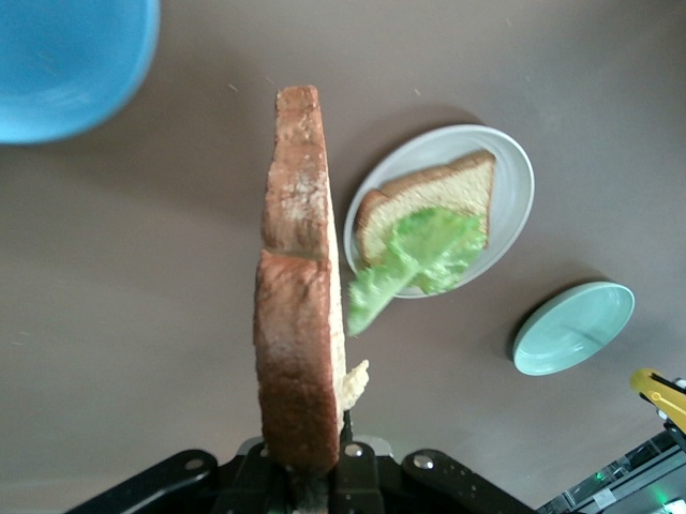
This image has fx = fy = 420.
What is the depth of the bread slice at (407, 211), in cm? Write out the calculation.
True size ≈ 13.9 cm
Edges: (356, 225), (491, 190)
Apparent size = √((491 − 356)² + (225 − 190)²) = 139 px
Distance = focal length × true size / apparent size = 420 × 13.9 / 139 = 42.0 cm
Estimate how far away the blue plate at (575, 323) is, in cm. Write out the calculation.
True size ≈ 19.3 cm
Edges: (515, 361), (631, 291)
Apparent size = √((631 − 515)² + (361 − 291)²) = 135 px
Distance = focal length × true size / apparent size = 420 × 19.3 / 135 = 60.0 cm
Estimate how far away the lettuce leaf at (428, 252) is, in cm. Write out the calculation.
True size ≈ 14.5 cm
Edges: (350, 291), (479, 228)
Apparent size = √((479 − 350)² + (291 − 228)²) = 144 px
Distance = focal length × true size / apparent size = 420 × 14.5 / 144 = 42.3 cm
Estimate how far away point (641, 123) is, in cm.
43.1
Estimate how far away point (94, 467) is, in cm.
54.9
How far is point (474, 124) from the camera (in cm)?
37.7
